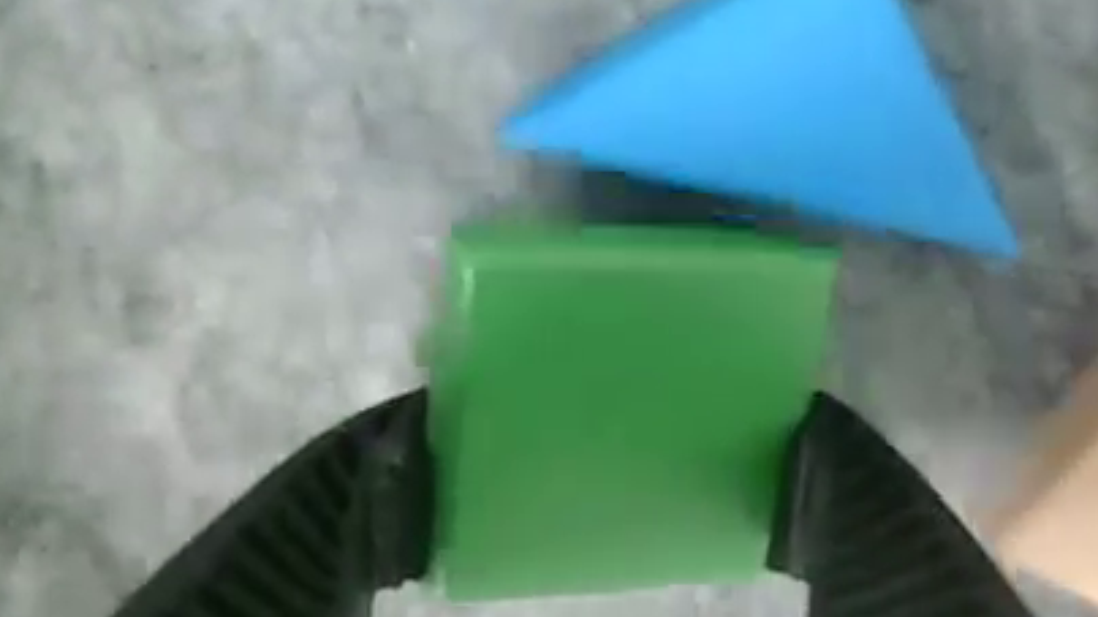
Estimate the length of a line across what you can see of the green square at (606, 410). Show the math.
Actual size ≈ 3.4 cm
Opposite edges: (430, 410), (803, 410)
Size in pixels = 803 − 430 = 373 px
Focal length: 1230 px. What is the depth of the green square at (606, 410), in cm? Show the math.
Depth = focal length × actual size ÷ size in pixels = 1230 × 3.4 ÷ 373 = 11.2 cm
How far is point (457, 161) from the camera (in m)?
0.118
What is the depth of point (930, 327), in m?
0.123
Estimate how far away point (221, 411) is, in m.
0.131
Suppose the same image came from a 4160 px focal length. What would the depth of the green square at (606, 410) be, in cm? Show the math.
Depth = focal length × actual size ÷ size in pixels = 4160 × 3.4 ÷ 373 = 37.9 cm
